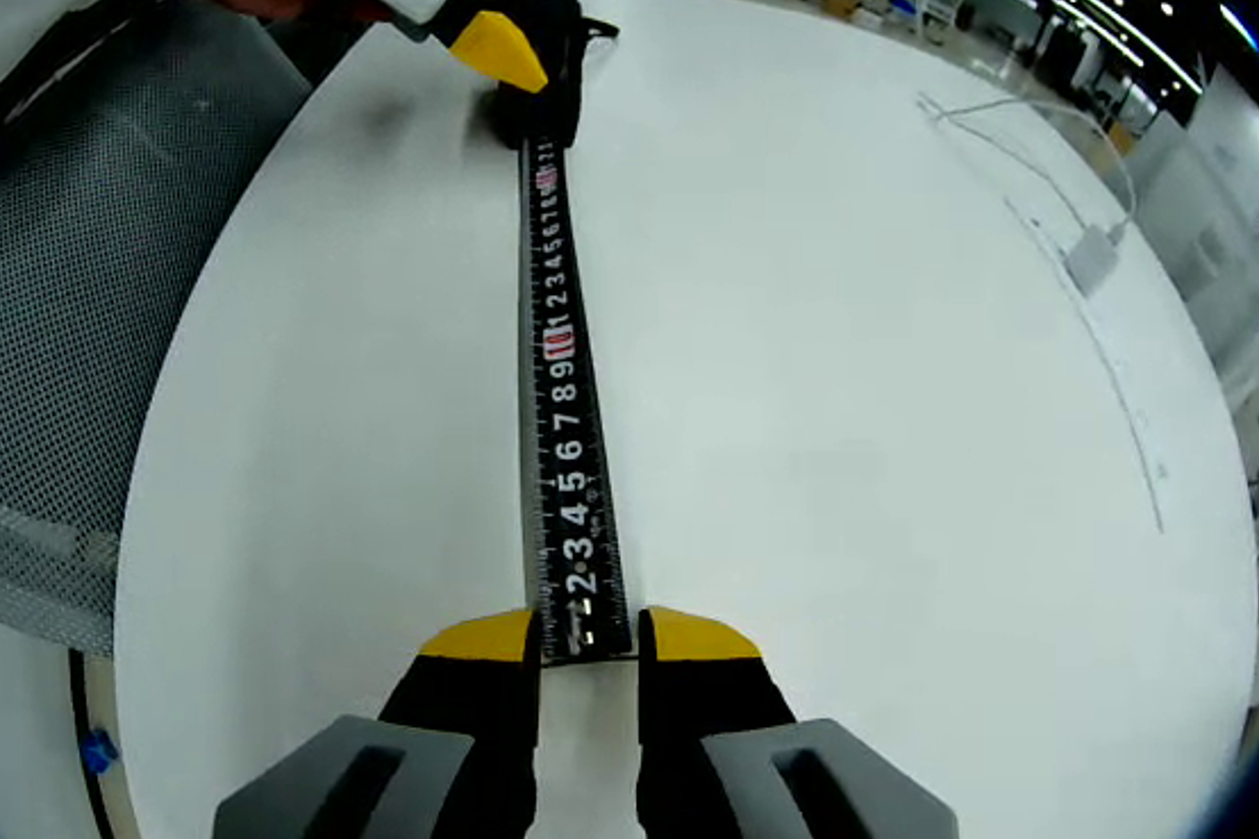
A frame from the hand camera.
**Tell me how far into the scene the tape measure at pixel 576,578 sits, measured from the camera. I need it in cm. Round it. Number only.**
13

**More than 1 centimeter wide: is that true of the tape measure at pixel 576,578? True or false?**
true

